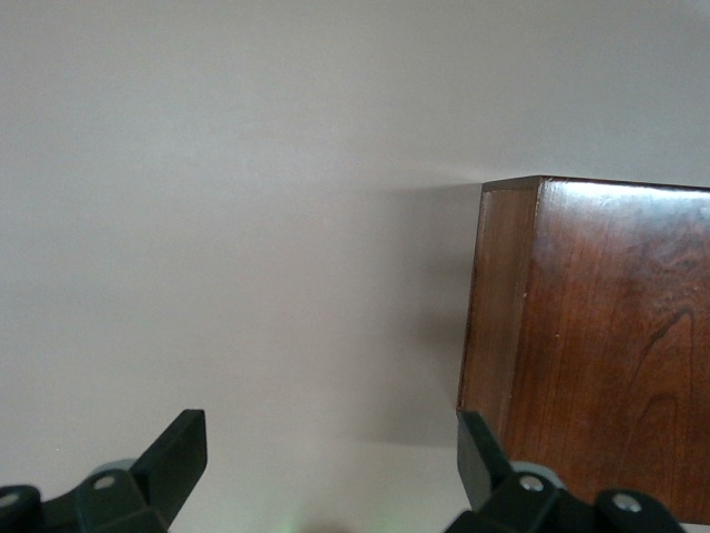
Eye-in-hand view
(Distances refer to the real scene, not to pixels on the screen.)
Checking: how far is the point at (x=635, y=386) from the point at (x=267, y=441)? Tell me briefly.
approx 51.4 centimeters
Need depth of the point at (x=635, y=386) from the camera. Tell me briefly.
Estimated at 42.6 centimeters.
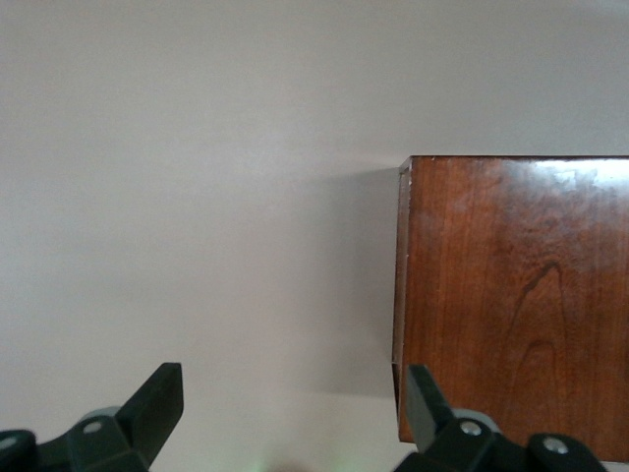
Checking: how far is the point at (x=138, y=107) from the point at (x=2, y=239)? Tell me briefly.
approx 40.1 centimeters
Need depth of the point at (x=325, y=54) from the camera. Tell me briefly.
Estimated at 62.5 centimeters.
